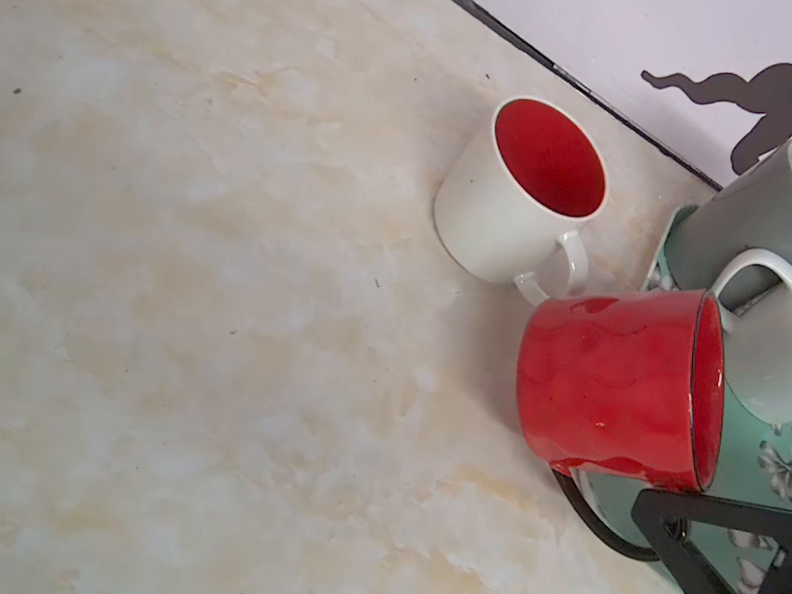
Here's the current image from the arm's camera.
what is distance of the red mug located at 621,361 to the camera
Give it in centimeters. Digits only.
28.4
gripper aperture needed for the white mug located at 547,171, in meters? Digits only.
0.082
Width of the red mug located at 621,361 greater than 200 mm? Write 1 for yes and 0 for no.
0
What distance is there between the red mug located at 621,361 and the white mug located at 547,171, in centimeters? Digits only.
15.5
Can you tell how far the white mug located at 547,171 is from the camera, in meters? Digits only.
0.397
